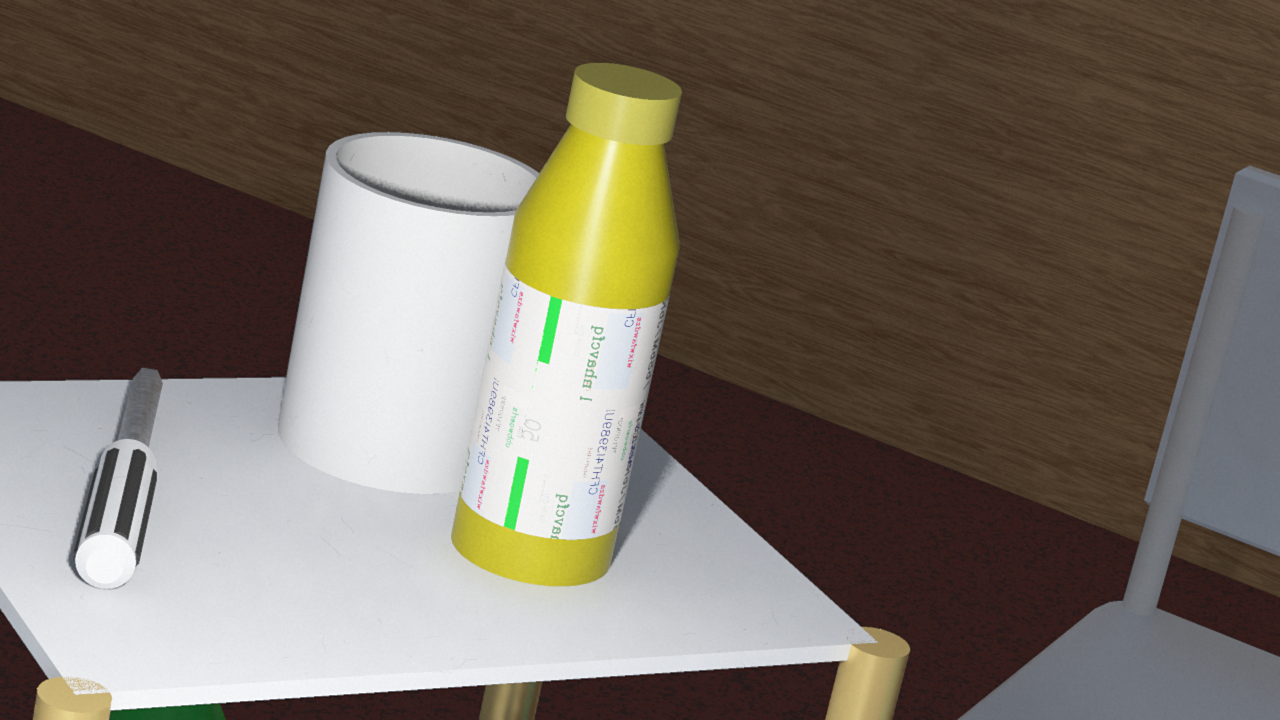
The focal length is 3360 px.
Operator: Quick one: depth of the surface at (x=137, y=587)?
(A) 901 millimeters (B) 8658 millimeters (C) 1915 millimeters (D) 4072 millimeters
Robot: (A)
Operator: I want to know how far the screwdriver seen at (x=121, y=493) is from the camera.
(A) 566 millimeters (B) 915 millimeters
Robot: (B)
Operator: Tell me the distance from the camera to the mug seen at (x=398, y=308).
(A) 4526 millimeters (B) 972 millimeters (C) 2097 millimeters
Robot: (B)
